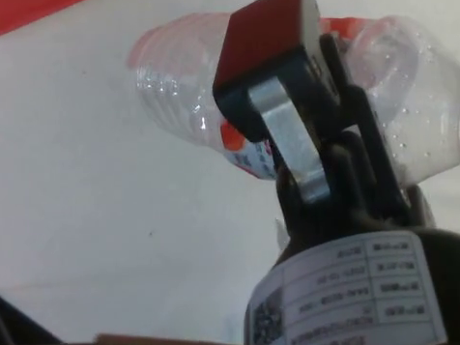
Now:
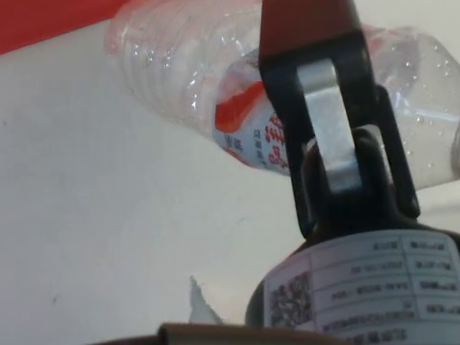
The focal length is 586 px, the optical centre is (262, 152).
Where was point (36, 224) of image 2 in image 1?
[125, 173]
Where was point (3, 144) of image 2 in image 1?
[86, 99]
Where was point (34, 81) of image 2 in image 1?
[107, 39]
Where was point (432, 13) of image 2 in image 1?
out of view
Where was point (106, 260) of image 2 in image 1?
[194, 207]
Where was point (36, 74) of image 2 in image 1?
[108, 32]
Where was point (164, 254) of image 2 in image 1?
[249, 203]
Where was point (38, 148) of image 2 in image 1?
[118, 102]
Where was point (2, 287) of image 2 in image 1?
[102, 228]
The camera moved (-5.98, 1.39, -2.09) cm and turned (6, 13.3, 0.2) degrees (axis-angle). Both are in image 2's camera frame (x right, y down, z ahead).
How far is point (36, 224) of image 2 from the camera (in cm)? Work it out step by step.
Same point in image 1: (125, 173)
Lens distortion: small
Without the rotation = (125, 173) rotated by (-6, -13.3, -0.2) degrees = (-32, 241)
Disparity in x = -32 - 36 = -68 px
Pixels from centre = -32 - 262 = -294 px
Depth = (focal length * move right - pixels from centre * move ahead) / disparity = (586 * (-5.98) - (-294) * (-2.09)) / (-68) = (-3504.28 - 614.46) / (-68) = -4118.74 / (-68) = 60.6 cm
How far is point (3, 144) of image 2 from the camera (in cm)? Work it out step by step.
Same point in image 1: (86, 99)
Lens distortion: small
Without the rotation = (86, 99) rotated by (-6, -13.3, -0.2) degrees = (-76, 159)
Disparity in x = -76 - 3 = -79 px
Pixels from centre = -76 - 262 = -338 px
Depth = (focal length * move right - pixels from centre * move ahead) / disparity = (586 * (-5.98) - (-338) * (-2.09)) / (-79) = (-3504.28 - 706.42) / (-79) = -4210.7 / (-79) = 53.3 cm
